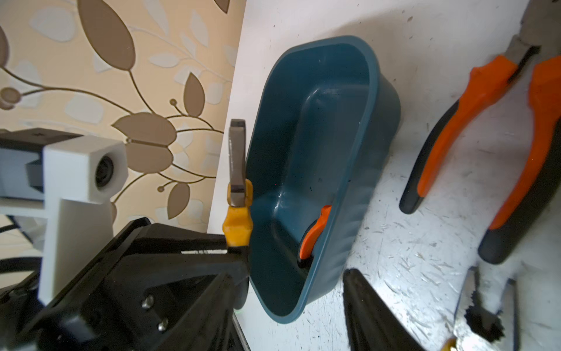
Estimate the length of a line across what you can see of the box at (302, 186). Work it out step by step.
Real size ≈ 24.0 cm
Opposite edges: (260, 303), (356, 37)
Size in the image = sqrt((356 - 260)^2 + (303 - 37)^2) = 283 px
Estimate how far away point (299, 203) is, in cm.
26.1
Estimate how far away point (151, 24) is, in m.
0.489
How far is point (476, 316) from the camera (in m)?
0.117
